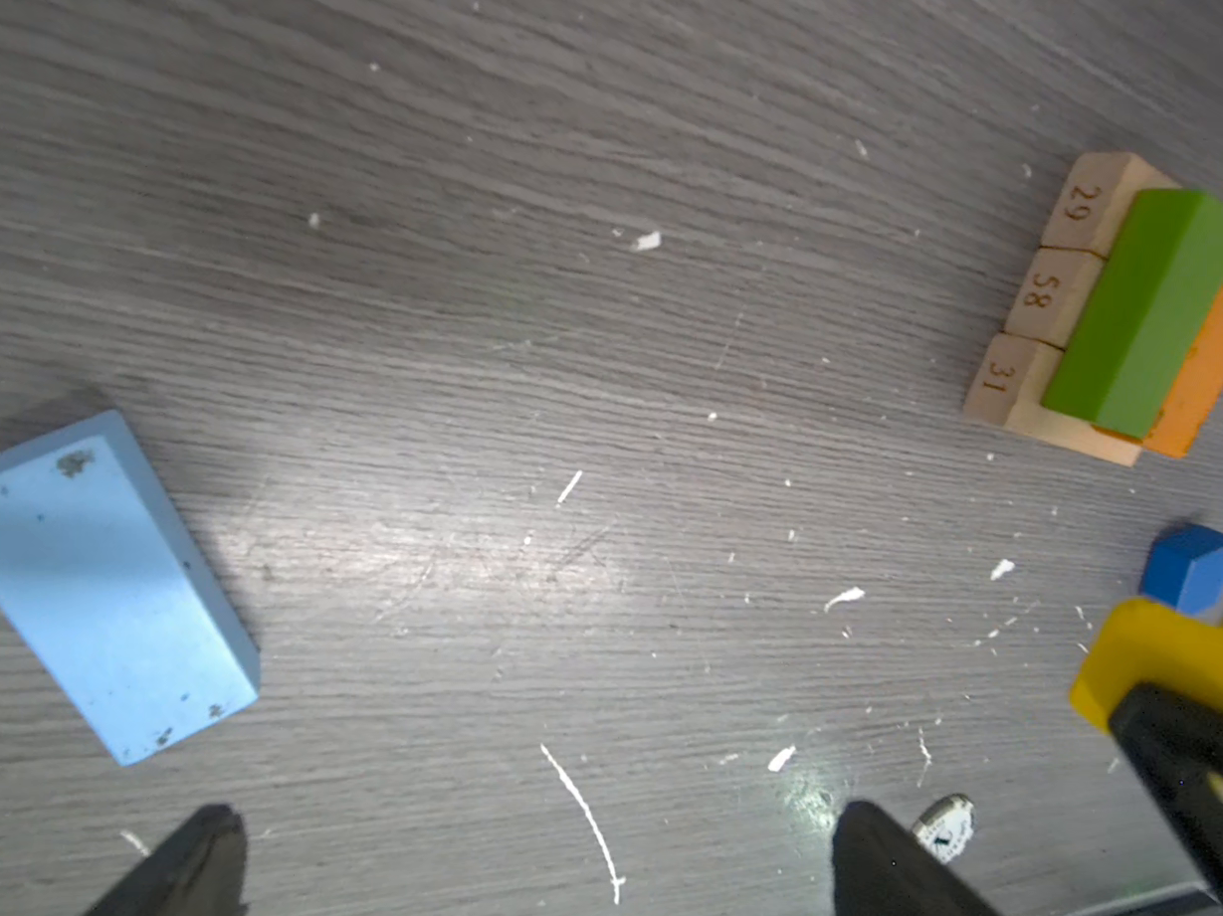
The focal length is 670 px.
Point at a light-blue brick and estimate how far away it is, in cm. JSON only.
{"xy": [96, 583], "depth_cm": 12.1}
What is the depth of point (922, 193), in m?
0.177
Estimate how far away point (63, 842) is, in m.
0.150
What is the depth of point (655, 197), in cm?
15.0
